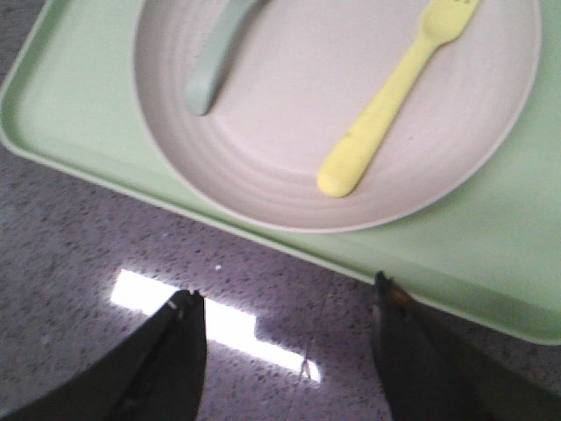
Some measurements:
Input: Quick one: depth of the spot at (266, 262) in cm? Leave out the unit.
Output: 25
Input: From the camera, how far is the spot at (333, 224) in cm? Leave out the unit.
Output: 22
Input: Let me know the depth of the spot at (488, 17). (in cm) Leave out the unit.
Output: 26
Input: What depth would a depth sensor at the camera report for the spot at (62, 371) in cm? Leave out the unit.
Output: 25
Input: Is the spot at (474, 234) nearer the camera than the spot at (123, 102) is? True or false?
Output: true
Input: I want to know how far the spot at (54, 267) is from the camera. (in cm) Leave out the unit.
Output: 27
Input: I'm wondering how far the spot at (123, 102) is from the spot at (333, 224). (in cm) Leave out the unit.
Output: 16
